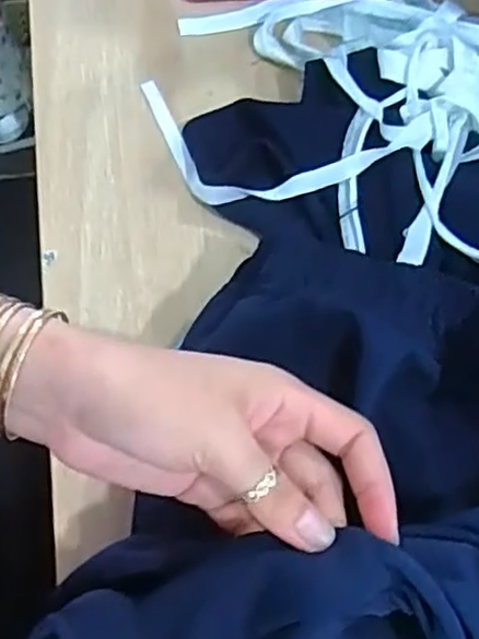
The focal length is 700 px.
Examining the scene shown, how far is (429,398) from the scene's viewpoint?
1.082ft

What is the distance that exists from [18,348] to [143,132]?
0.247m

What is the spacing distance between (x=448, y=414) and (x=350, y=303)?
72 millimetres

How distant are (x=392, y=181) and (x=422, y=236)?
3.9 cm

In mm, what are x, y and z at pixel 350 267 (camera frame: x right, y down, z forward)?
(54, -26, 337)

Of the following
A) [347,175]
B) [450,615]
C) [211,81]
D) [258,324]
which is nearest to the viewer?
[450,615]

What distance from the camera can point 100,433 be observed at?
262 millimetres

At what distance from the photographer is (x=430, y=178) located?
0.422 meters

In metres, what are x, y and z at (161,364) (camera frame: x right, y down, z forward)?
(-0.028, 0.016, 0.263)

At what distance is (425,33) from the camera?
437mm

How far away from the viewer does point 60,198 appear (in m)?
0.451

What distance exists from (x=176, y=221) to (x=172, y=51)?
0.136 m

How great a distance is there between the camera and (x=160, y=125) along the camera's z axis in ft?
1.566

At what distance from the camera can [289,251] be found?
1.142 ft

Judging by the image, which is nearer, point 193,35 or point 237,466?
point 237,466

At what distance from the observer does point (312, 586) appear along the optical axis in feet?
0.824

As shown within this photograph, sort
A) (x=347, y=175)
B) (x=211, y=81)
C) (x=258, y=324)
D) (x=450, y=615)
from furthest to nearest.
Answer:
(x=211, y=81) → (x=347, y=175) → (x=258, y=324) → (x=450, y=615)

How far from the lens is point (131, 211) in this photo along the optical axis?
451 millimetres

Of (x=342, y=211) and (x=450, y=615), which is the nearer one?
(x=450, y=615)

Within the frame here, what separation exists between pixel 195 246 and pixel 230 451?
212mm

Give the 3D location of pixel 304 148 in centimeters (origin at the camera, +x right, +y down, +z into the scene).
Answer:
(4.1, -10.8, 43.3)

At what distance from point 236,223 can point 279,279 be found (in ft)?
0.357

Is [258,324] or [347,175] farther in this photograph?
[347,175]
